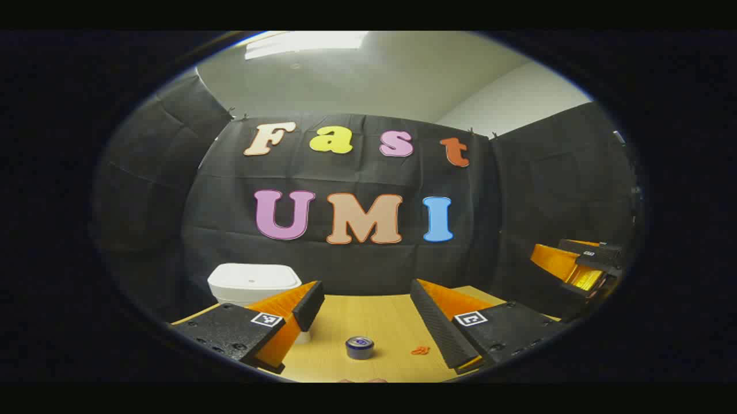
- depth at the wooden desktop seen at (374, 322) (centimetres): 52.7
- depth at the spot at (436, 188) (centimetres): 83.0
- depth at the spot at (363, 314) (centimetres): 58.4
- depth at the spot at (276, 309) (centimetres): 8.5
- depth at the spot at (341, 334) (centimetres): 43.7
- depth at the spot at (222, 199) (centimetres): 72.7
